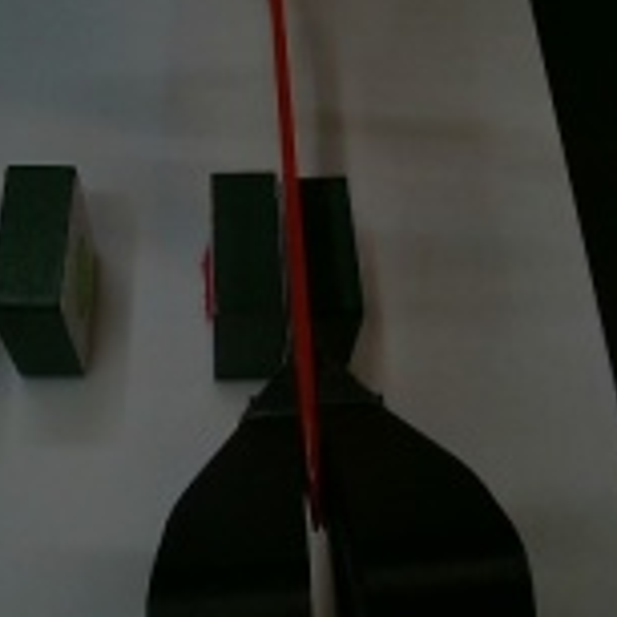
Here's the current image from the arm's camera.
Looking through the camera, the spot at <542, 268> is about 0.222 metres away.
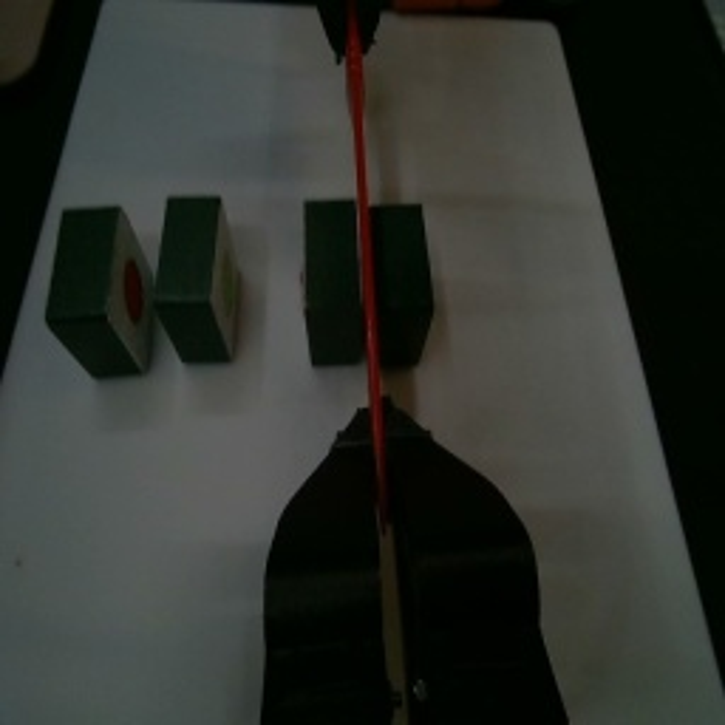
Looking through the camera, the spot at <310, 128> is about 0.202 metres away.
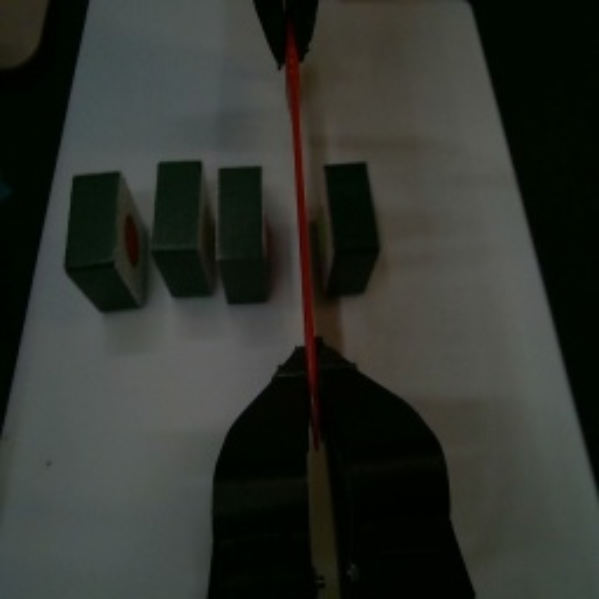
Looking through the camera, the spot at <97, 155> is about 0.180 metres away.
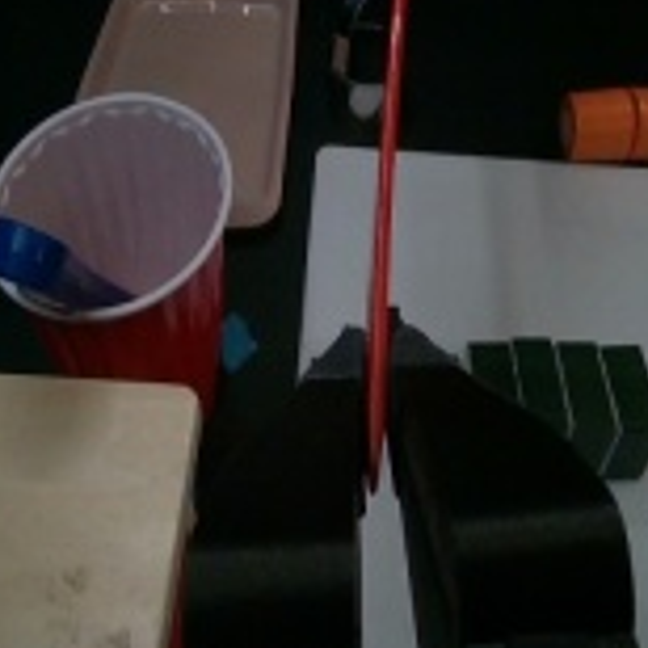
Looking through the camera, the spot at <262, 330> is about 0.360 metres away.
